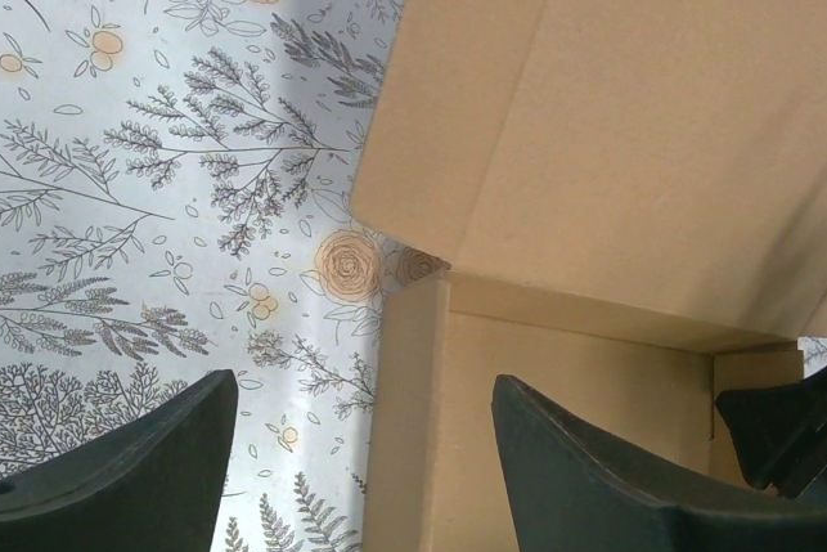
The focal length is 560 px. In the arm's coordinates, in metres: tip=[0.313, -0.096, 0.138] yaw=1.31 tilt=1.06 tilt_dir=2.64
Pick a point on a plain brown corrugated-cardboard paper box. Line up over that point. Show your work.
Plain brown corrugated-cardboard paper box: pixel (643, 155)
Where the gripper would land: (265, 388)
Error right in the picture ≈ 0.138 m
Error up in the picture ≈ 0.099 m
Picture right, in the arm's axes = (cos(yaw), sin(yaw)) = (cos(1.31), sin(1.31)) = (0.258, 0.966)
Picture up, in the arm's axes = (-sin(yaw), cos(yaw)) = (-0.966, 0.258)
Move = error right × picture right + error up × picture up = 0.138 × (0.258, 0.966) + 0.099 × (-0.966, 0.258) = (-0.060, 0.159) m
New position = tip + move = (0.313, -0.096) + (-0.060, 0.159) = (0.253, 0.063) m
Distance to move = √((-0.060)² + 0.159²) = 0.170 m
Lined up before moving (within 0.02 m)? 0.170 ≥ 0.02, so no
